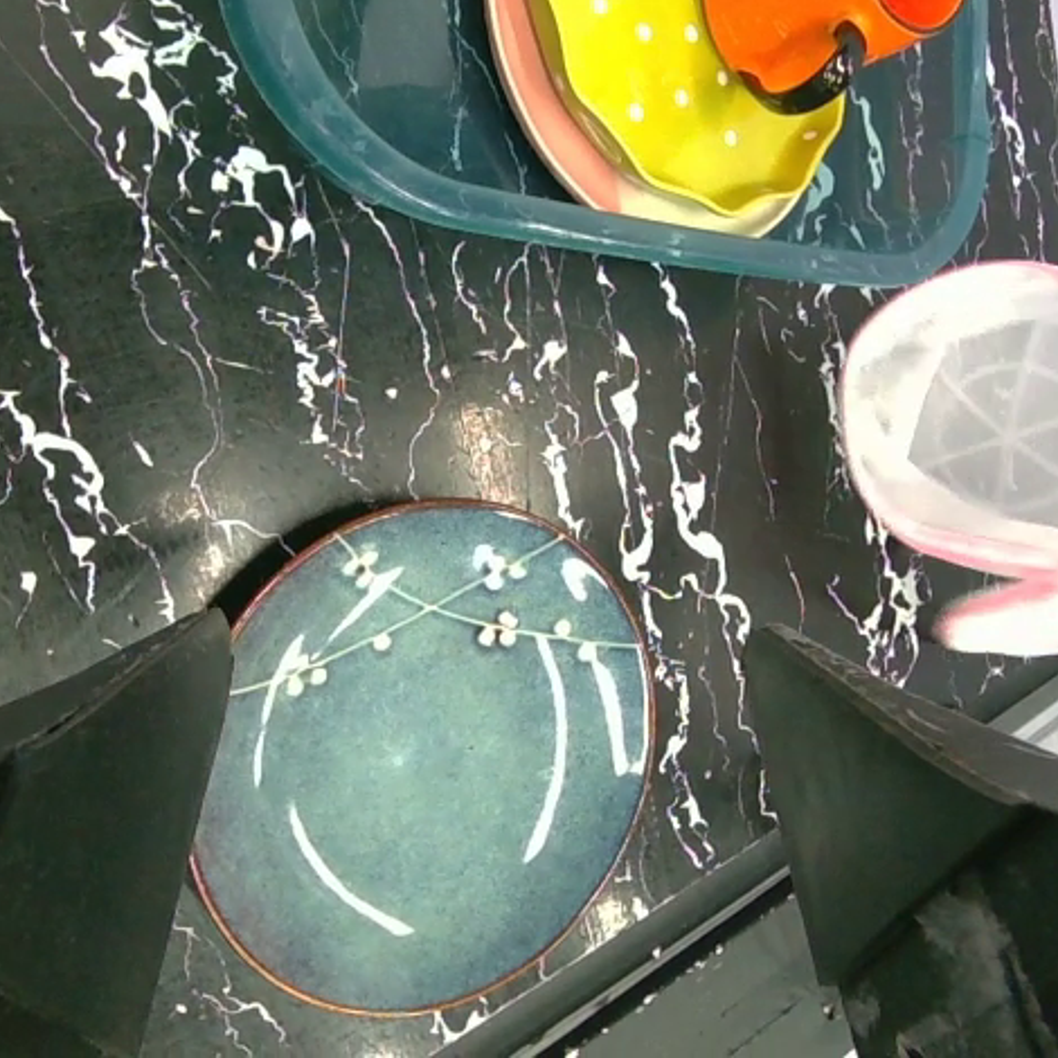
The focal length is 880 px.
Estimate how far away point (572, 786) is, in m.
0.41
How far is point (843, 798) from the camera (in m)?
0.11
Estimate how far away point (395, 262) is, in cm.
36.7
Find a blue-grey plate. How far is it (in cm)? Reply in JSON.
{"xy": [426, 782], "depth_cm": 37.5}
